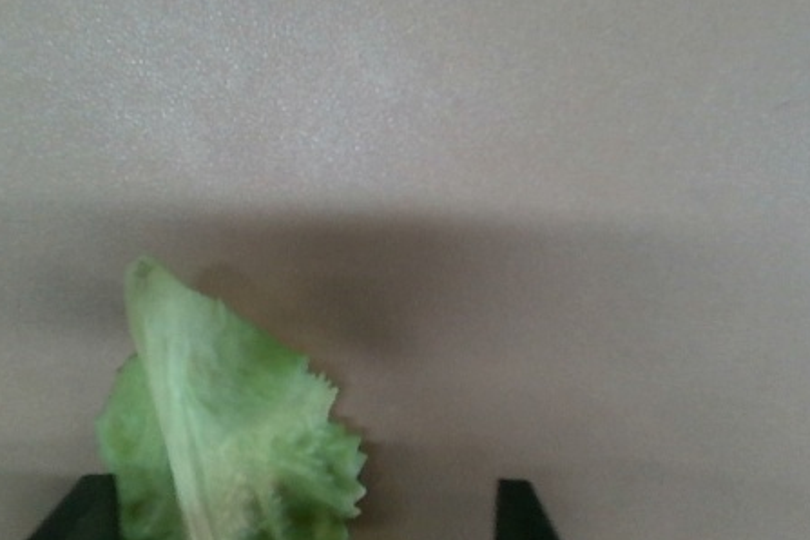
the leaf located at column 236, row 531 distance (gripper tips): 0.022 m
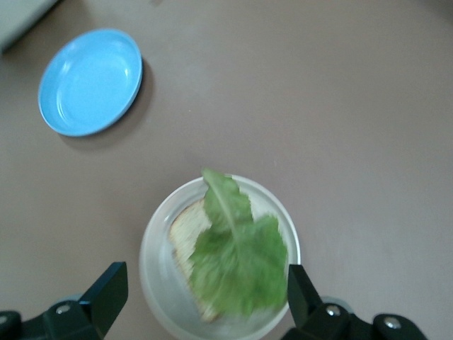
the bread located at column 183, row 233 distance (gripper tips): 0.202 m
